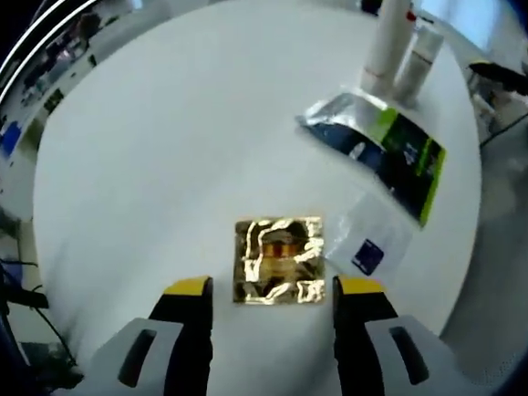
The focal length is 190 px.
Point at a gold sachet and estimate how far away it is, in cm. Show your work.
Location: (279, 260)
Endpoints: (234, 260), (323, 260)
Span in the image = 323 - 234 = 89 px
Real span ~ 6.2 cm
Depth = focal length * real span / span in the image = 190 * 6.2 / 89 = 13.2 cm
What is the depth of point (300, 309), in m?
0.11
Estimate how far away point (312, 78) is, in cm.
21.0
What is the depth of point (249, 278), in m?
0.12
